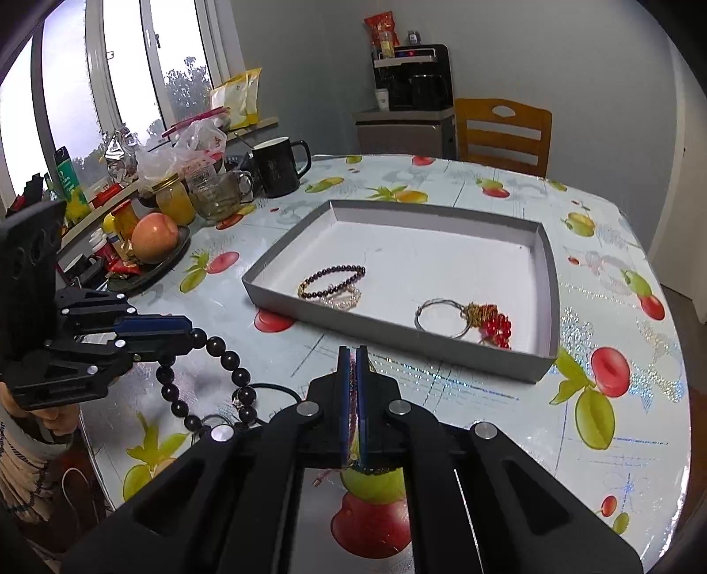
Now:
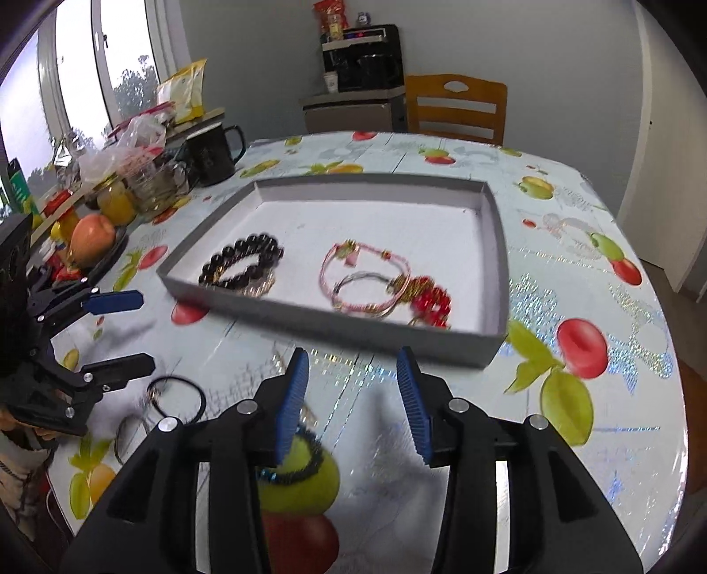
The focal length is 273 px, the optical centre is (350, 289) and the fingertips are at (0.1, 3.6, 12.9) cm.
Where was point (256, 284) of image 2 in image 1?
[343, 299]
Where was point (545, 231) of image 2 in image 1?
[587, 268]
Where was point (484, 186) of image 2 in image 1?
[539, 227]
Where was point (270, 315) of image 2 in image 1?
[356, 329]
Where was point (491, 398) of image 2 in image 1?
[538, 407]
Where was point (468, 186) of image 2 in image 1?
[525, 225]
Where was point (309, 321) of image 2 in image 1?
[394, 336]
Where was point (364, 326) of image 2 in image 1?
[441, 343]
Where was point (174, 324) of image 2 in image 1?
[259, 331]
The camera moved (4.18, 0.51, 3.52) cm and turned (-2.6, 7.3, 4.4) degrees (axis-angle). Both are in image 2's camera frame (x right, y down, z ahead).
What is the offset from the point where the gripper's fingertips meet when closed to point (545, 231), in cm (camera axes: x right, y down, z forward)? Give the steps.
In image 1: (587, 268)
Lens distortion: too large to triangulate
Depth by eye ≈ 24.0 cm
Right of the camera ≈ 21.7 cm
Down from the camera ≈ -6.5 cm
Offset = (right, down, depth) - fingertips = (21.7, -6.5, 24.0) - (0.1, 3.6, 12.9) = (21.6, -10.1, 11.1) cm
Would the fingertips close on that exact spot? no
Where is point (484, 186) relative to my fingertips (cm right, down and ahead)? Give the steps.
In image 1: (539, 227)
Lens distortion: too large to triangulate
Depth by eye ≈ 24.1 cm
Right of the camera ≈ 13.7 cm
Down from the camera ≈ -10.6 cm
Offset = (right, down, depth) - fingertips = (13.7, -10.6, 24.1) - (0.1, 3.6, 12.9) = (13.6, -14.2, 11.2) cm
Would the fingertips close on that exact spot? no
